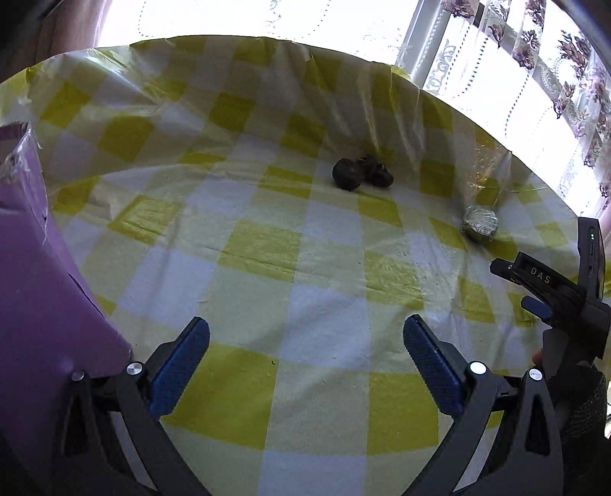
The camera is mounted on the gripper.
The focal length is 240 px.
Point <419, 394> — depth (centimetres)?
About 12.6 centimetres

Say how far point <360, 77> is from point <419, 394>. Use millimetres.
About 367 millimetres

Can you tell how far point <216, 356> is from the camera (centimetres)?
About 11.6 centimetres

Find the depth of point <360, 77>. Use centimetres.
About 25.6 centimetres

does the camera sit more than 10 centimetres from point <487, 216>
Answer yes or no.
Yes

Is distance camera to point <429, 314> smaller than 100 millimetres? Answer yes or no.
No

